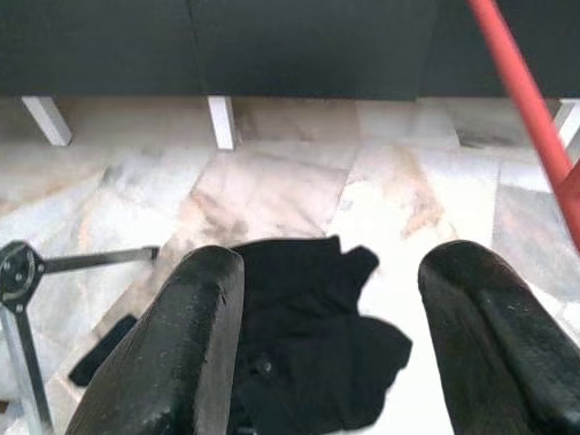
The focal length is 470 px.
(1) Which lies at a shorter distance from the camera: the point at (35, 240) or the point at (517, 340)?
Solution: The point at (517, 340)
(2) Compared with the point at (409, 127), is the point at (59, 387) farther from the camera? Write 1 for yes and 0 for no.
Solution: 0
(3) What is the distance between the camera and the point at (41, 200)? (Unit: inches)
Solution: About 39 inches
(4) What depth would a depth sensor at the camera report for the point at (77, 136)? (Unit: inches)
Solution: About 44 inches
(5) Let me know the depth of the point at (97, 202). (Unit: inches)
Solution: About 39 inches
